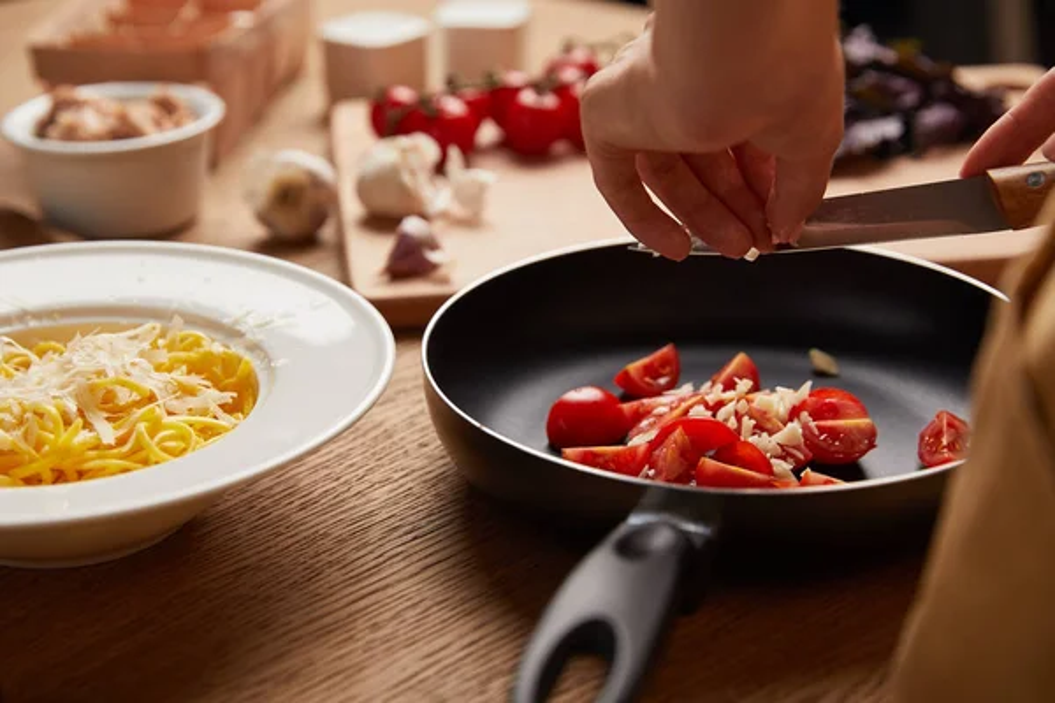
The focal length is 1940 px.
In the actual world, the wooden cutting board @ (584, 213) is how far from the chopped tomato @ (698, 433)? I need it in centimeters. -> 36.8 cm
What is the Euclidean distance between the point at (514, 538) and the cherry tomato @ (611, 457)? I need it in centimeters. -> 4.8 cm
Please report the distance between the lens and the cherry tomato @ (611, 457). I need it in centimeters. -> 74.3 cm
The wooden cutting board @ (584, 213) vs the point at (419, 536), which is nearer the lens? -> the point at (419, 536)
What's the camera's distance to the chopped tomato @ (698, 433)? I need it in centimeters. -> 73.5 cm
Which is nearer to us in this shot, the point at (13, 192) or the point at (514, 538)? -> the point at (514, 538)
distance camera the point at (116, 424)
I need it in centimeters. -> 73.1 cm
